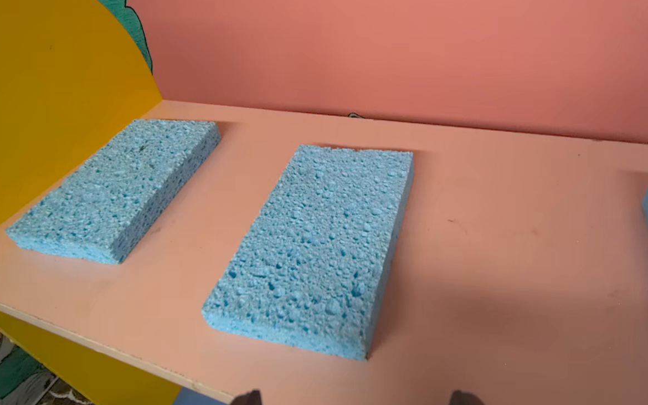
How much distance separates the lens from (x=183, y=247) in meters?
0.22

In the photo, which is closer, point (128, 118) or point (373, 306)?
point (373, 306)

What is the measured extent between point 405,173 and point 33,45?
10.24 inches

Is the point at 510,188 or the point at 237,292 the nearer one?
the point at 237,292

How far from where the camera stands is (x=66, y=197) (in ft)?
0.81

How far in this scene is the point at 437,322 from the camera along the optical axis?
157 millimetres

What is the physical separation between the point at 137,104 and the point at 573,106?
456 millimetres

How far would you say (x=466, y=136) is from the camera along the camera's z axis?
0.24m

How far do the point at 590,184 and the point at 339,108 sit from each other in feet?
1.27

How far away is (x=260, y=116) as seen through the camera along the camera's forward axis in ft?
1.02

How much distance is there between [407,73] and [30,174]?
0.39 m

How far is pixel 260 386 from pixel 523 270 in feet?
0.41

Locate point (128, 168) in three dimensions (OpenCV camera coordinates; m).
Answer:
(-0.128, -0.021, 0.257)

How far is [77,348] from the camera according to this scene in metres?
0.33

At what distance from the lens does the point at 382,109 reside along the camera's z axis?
1.694 ft

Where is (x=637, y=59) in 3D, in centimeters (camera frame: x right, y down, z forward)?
(32.1, -13.7, 35.5)

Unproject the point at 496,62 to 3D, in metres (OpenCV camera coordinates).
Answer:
(0.201, -0.151, 0.416)

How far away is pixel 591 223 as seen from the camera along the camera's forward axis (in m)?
0.18

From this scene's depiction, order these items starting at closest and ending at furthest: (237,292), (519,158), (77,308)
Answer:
(237,292) → (77,308) → (519,158)

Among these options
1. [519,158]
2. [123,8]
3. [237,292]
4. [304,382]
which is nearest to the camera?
[304,382]

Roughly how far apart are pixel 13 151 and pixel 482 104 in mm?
454

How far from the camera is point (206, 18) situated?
545mm
